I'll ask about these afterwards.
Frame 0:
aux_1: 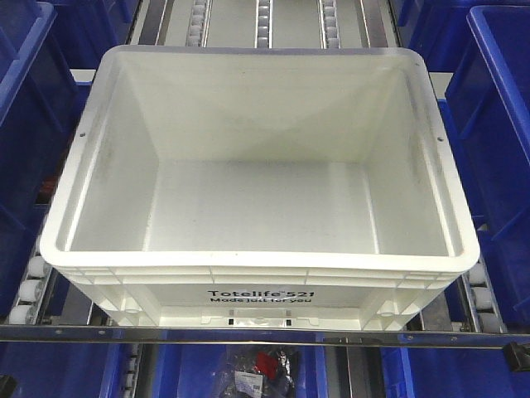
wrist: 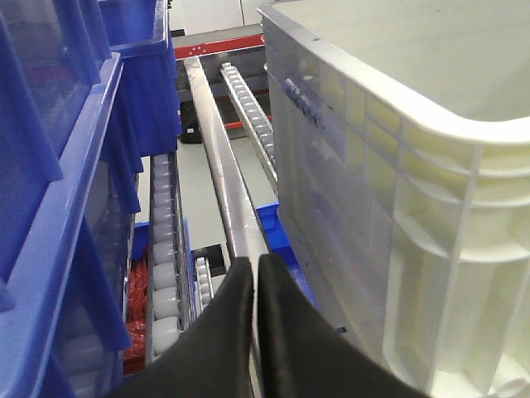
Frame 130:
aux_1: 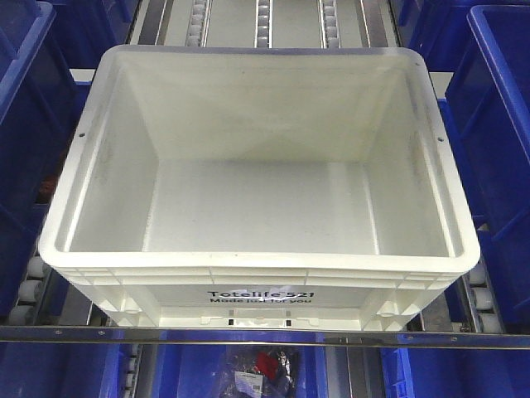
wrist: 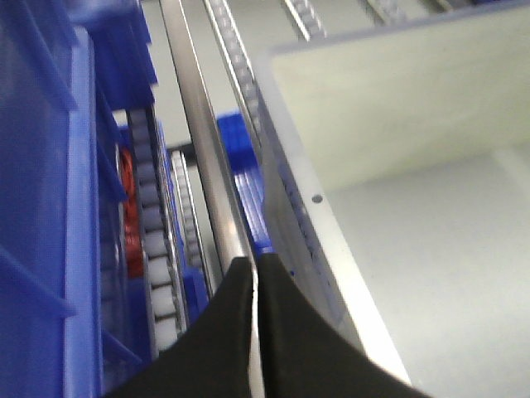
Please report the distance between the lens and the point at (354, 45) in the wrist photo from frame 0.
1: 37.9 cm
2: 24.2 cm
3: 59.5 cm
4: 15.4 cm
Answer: 1
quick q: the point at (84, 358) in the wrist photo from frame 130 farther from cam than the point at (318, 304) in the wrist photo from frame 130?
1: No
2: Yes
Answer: 1
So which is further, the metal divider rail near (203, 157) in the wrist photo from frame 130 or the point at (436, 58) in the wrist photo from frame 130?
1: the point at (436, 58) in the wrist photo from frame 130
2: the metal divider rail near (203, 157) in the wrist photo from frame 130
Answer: 2
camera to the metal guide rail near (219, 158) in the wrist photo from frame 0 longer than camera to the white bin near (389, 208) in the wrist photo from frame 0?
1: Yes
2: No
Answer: 1
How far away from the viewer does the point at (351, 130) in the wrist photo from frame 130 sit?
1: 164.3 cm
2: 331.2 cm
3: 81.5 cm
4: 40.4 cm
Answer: 4
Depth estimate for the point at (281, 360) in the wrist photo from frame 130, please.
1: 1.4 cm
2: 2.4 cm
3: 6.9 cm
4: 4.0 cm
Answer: 3
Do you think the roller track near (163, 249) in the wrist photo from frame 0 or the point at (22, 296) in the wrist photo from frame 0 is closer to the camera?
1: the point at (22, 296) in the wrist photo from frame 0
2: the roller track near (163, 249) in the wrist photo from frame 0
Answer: 1
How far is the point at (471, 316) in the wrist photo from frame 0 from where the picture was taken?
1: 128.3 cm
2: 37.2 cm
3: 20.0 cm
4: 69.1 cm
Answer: 3
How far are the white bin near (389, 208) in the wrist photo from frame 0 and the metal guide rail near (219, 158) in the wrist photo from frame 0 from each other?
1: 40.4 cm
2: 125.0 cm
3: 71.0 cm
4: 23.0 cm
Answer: 1
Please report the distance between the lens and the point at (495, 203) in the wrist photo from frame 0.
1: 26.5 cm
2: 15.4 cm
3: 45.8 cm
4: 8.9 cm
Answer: 2
